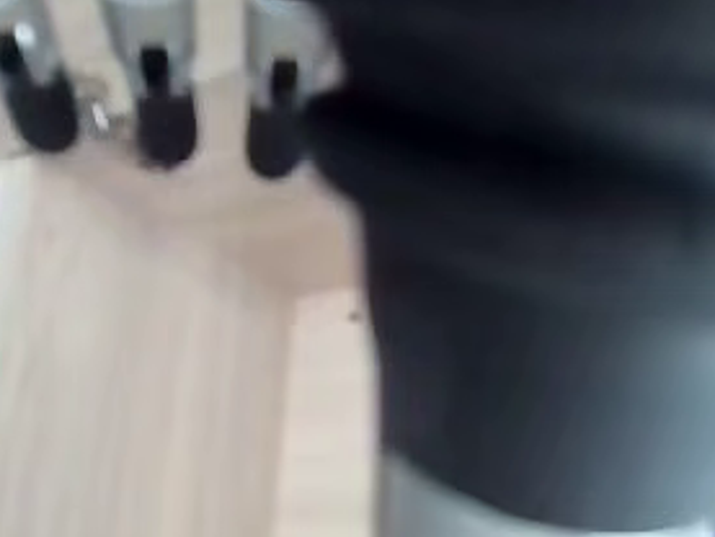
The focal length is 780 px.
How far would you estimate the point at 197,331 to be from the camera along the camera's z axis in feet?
2.293

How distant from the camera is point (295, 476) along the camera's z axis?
0.760 m

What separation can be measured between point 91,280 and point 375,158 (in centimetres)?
57.9

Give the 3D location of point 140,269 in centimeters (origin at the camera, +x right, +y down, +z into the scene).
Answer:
(-18.5, 0.0, 64.7)

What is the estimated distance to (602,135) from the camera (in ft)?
0.176

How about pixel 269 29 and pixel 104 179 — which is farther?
pixel 104 179

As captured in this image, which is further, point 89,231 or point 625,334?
point 89,231

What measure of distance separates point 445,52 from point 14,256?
1.817ft

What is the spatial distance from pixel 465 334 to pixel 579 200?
0.54 inches

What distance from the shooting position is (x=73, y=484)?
56.3cm

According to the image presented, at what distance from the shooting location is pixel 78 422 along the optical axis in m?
0.575

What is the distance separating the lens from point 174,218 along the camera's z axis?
25.52 inches

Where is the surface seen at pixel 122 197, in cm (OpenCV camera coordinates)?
(-19.2, -5.9, 62.2)

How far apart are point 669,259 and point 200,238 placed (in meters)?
0.657

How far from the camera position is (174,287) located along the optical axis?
67.9cm

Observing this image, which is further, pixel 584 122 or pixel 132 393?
pixel 132 393

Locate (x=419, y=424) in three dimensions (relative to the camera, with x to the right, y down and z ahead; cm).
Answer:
(0.5, 1.3, 6.7)

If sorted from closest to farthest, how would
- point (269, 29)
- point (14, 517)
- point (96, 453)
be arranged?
point (269, 29) < point (14, 517) < point (96, 453)

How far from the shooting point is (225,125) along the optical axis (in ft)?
1.627

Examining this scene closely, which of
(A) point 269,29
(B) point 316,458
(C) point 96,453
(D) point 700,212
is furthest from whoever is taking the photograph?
(B) point 316,458

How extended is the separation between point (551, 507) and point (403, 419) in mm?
14

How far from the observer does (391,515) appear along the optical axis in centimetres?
7.4
